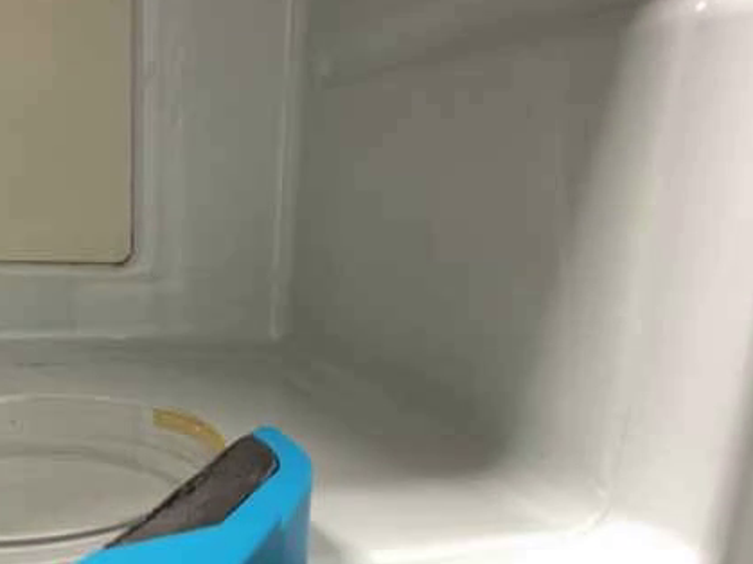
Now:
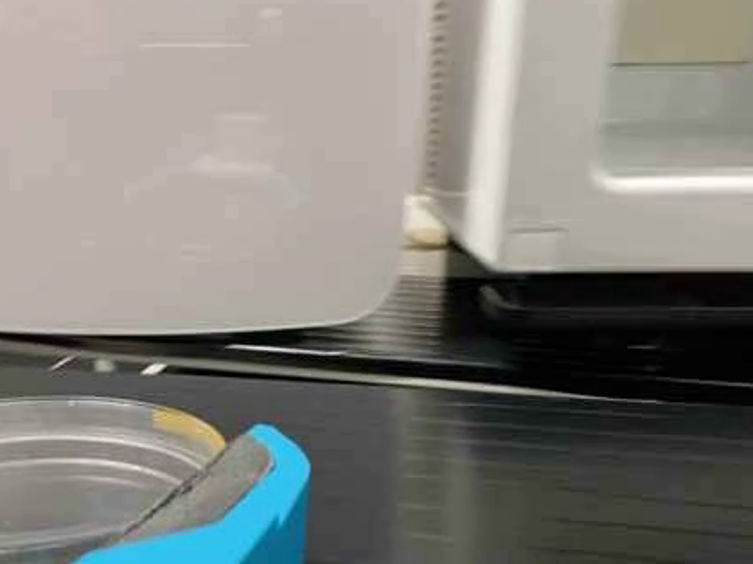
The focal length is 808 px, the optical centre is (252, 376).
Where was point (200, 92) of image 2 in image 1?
out of view
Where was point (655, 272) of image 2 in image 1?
out of view
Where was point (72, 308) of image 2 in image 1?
out of view
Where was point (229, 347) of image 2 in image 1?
out of view
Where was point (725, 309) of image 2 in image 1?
out of view
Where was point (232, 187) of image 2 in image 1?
out of view
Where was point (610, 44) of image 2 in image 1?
out of view
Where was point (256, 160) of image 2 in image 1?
out of view
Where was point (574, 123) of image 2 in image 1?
out of view
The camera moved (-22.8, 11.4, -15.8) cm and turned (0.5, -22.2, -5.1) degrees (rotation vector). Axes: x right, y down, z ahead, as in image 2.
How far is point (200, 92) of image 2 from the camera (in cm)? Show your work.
In image 1: out of view, so can't triangulate
Depth by eye: about 34.1 cm
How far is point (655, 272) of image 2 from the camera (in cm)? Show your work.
In image 1: out of view, so can't triangulate
Depth by eye: about 31.8 cm
